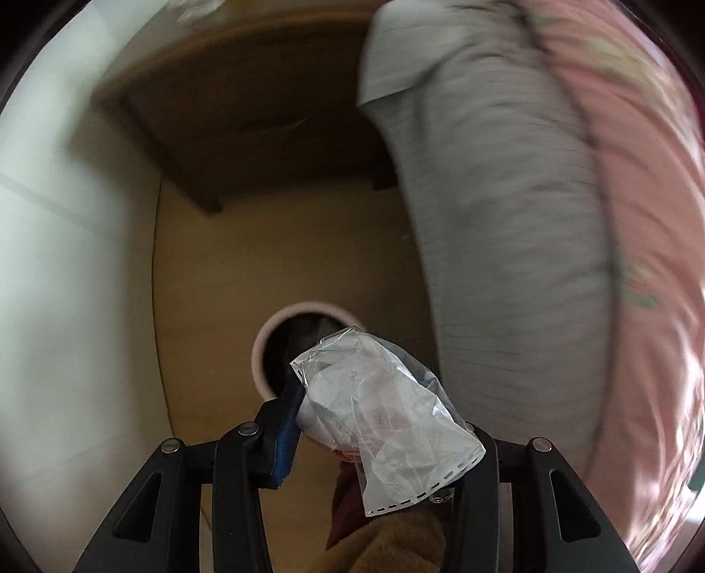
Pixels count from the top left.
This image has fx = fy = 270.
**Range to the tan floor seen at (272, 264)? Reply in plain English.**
The tan floor seen at (272, 264) lies at roughly 0.613m from the camera.

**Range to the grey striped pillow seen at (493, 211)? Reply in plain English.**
The grey striped pillow seen at (493, 211) lies at roughly 0.205m from the camera.

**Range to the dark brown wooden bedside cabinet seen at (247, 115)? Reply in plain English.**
The dark brown wooden bedside cabinet seen at (247, 115) lies at roughly 0.309m from the camera.

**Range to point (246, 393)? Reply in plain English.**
Point (246, 393) lies at roughly 0.584m from the camera.

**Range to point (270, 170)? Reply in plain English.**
Point (270, 170) lies at roughly 0.488m from the camera.

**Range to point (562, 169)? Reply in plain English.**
Point (562, 169) lies at roughly 0.165m from the camera.

